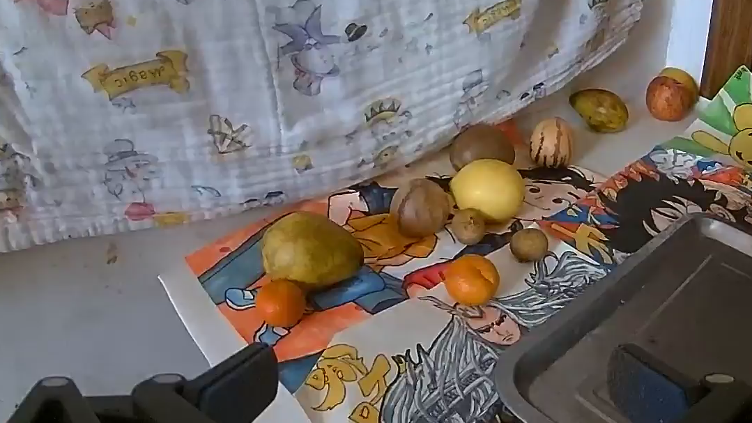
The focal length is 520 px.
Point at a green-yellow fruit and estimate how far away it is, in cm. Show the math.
Pixel: (304, 249)
Edge pixels: (263, 236), (360, 266)
Size in pixels = √((360 − 263)² + (266 − 236)²) = 102 px
Real size ≈ 7.1 cm
Distance = focal length × real size ÷ size in pixels = 520 × 7.1 ÷ 102 = 36.2 cm
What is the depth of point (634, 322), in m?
0.34
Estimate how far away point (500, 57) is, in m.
0.48
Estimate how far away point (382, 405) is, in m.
0.28
